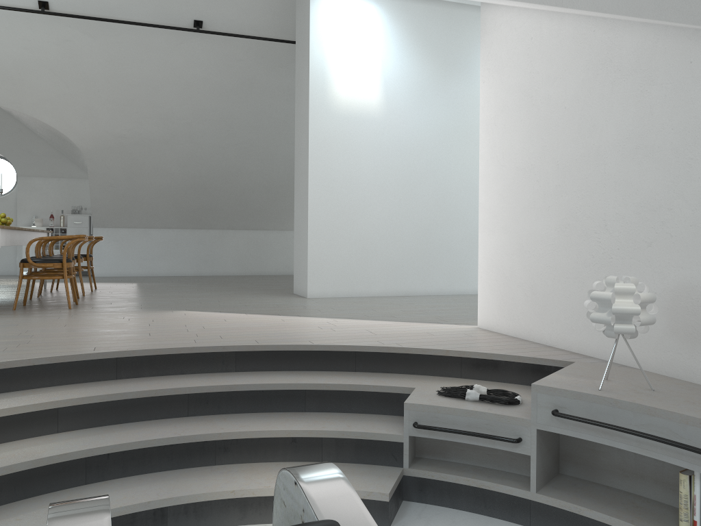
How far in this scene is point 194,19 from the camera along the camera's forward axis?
8189mm

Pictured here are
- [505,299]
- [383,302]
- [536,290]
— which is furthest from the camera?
[383,302]

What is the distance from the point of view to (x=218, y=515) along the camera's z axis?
9.49 ft

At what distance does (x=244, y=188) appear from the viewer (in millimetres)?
11128

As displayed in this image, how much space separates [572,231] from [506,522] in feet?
5.87

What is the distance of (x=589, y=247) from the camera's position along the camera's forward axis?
3.66m

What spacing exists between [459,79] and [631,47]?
474 cm

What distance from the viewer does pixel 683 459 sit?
7.92 feet

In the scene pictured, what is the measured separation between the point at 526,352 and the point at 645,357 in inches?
27.9

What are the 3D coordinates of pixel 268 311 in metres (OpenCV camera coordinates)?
(-0.79, 0.64, 5.88)

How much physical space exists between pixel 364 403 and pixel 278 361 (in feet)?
2.23

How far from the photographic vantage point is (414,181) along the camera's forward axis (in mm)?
7774

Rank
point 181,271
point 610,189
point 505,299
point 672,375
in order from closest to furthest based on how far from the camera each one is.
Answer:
point 672,375
point 610,189
point 505,299
point 181,271

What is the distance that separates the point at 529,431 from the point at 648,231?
1254 millimetres

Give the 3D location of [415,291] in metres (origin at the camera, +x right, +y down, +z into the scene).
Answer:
(0.84, 0.60, 7.79)

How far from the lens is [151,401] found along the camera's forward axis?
3.44 metres

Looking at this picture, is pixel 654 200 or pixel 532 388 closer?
pixel 532 388

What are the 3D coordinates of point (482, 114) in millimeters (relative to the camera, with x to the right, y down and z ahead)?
(1050, -1036, 4835)

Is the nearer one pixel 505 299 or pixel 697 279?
pixel 697 279

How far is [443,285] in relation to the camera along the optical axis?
26.0ft

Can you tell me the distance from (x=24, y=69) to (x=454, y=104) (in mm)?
5870

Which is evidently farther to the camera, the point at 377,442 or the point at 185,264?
the point at 185,264

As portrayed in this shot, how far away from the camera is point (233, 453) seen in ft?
10.7
